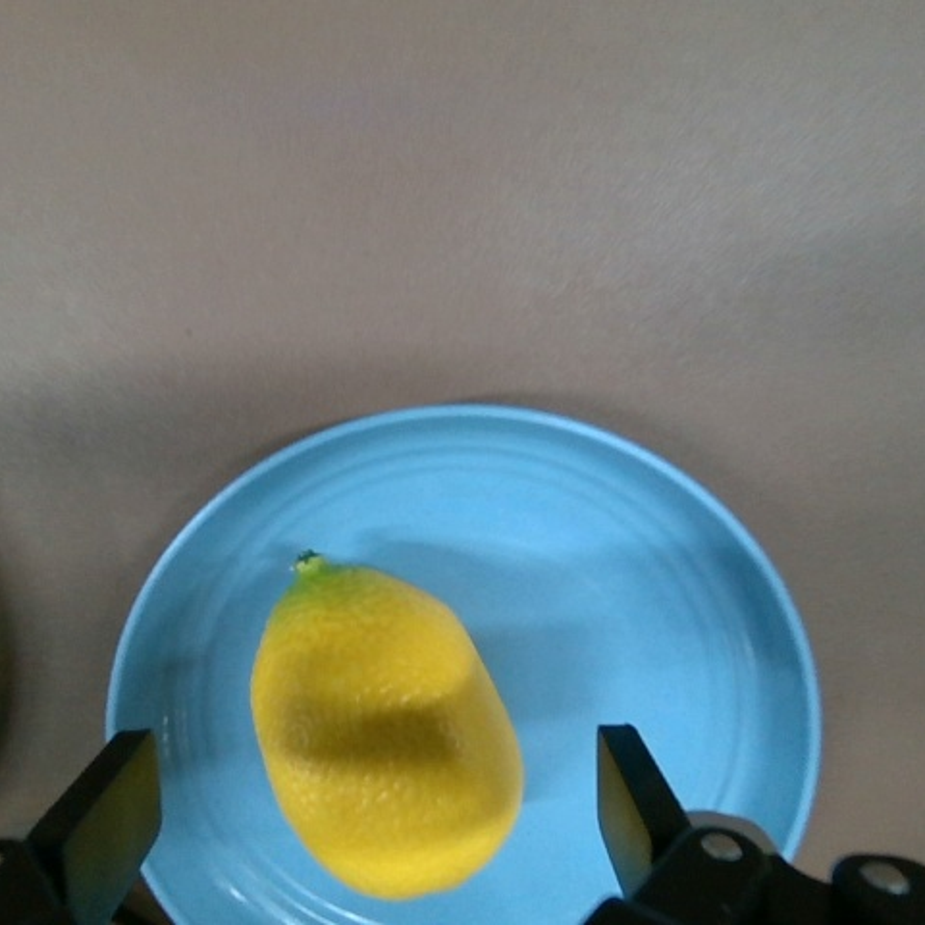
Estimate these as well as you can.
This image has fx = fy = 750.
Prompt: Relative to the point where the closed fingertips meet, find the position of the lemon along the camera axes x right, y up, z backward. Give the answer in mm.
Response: (3, -5, -2)

